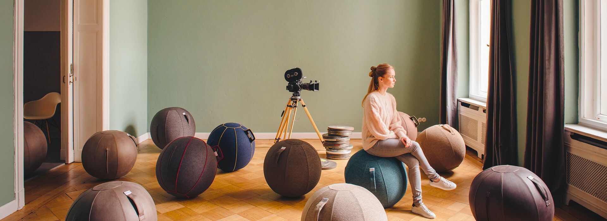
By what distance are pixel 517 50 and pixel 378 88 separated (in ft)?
5.48

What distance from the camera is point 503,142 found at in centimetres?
379

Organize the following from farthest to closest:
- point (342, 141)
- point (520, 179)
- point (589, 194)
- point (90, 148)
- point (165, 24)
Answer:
point (165, 24)
point (342, 141)
point (90, 148)
point (589, 194)
point (520, 179)

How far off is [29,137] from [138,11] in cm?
263

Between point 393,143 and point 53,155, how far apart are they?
403 cm

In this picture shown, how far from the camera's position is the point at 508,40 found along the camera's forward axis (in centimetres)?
386

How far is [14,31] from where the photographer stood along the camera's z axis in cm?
283

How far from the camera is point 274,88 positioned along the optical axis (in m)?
6.11

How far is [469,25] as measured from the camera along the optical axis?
538 cm

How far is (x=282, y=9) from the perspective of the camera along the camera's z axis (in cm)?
602

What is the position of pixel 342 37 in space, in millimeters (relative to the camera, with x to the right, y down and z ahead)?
(586, -1103, 6070)

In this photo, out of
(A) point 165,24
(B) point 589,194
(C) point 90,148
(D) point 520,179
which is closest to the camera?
(D) point 520,179

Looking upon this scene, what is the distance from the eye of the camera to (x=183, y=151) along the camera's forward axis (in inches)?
120

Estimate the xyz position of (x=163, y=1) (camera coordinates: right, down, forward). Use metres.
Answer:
(-2.09, -1.63, 5.98)

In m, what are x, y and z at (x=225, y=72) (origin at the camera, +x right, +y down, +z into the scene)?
(-1.18, -0.58, 6.06)

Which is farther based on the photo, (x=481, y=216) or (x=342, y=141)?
(x=342, y=141)

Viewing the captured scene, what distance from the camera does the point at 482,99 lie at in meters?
5.00

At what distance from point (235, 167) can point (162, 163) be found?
3.51 feet

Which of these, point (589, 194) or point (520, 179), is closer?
point (520, 179)

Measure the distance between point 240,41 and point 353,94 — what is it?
190 cm

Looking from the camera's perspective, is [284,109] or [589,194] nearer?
[589,194]

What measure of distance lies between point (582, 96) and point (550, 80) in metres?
0.29

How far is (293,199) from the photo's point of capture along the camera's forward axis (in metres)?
3.15
